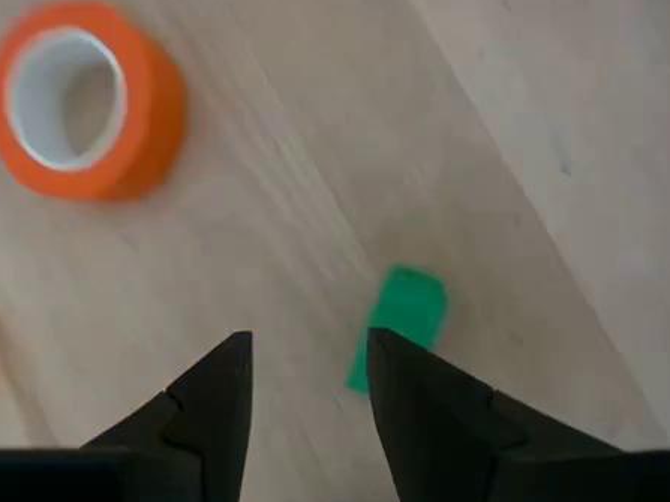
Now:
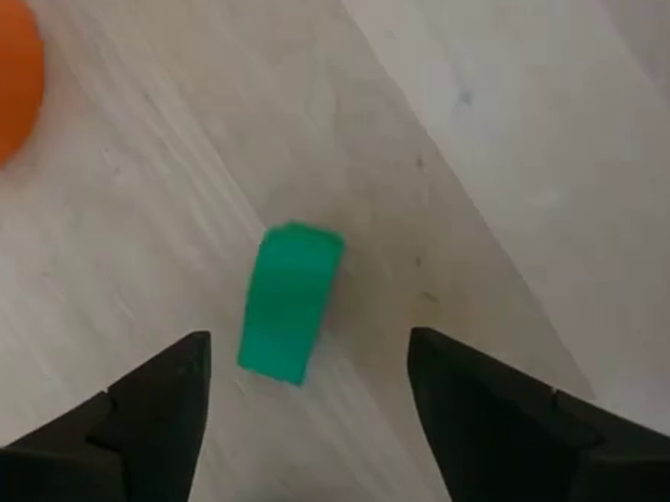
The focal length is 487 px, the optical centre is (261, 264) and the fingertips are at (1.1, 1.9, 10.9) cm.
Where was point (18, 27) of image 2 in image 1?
[172, 81]
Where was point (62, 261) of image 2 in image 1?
[190, 282]
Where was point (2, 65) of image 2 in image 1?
[160, 115]
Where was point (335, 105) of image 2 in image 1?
[443, 164]
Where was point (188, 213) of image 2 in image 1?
[304, 249]
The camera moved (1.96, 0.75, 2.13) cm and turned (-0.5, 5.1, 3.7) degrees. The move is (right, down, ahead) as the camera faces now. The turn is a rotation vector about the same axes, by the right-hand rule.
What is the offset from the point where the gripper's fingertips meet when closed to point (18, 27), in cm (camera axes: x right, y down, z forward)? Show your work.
In image 1: (172, 81)
Lens distortion: small
With the camera's turn undone = (172, 81) rotated by (0.5, -5.1, -3.7) degrees = (114, 80)
Parallax in x = 114 - 18 = 96 px
Pixels from centre = 114 - 261 = -147 px
Depth = (focal length × move right - pixels from centre × move ahead) / parallax = (487 × 1.96 - (-147) × 2.13) / 96 = (954.52 - (-313.11)) / 96 = 1267.63 / 96 = 13.2 cm
Right of the camera = (x - centre x) × depth / focal length = (18 - 261) × 13.2 / 487 = -6.6 cm
Down from the camera = (y - centre y) × depth / focal length = (27 - 264) × 13.2 / 487 = -6.4 cm
From the fingertips = (right, down, depth) - fingertips = (-6.6, -6.4, 13.2) - (1.1, 1.9, 10.9) = (-7.7, -8.3, 2.3) cm
Between the fingers? no
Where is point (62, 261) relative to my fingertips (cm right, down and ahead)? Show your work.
In image 1: (190, 282)
Lens distortion: small
With the camera's turn undone = (190, 282) rotated by (0.5, -5.1, -3.7) degrees = (146, 284)
Parallax in x = 146 - 62 = 84 px
Pixels from centre = 146 - 261 = -115 px
Depth = (focal length × move right - pixels from centre × move ahead) / parallax = (487 × 1.96 - (-115) × 2.13) / 84 = (954.52 - (-244.95)) / 84 = 1199.47 / 84 = 14.3 cm
Right of the camera = (x - centre x) × depth / focal length = (62 - 261) × 14.3 / 487 = -5.8 cm
Down from the camera = (y - centre y) × depth / focal length = (261 - 264) × 14.3 / 487 = -0.1 cm
From the fingertips = (right, down, depth) - fingertips = (-5.8, -0.1, 14.3) - (1.1, 1.9, 10.9) = (-6.9, -2.0, 3.4) cm
Between the fingers? no
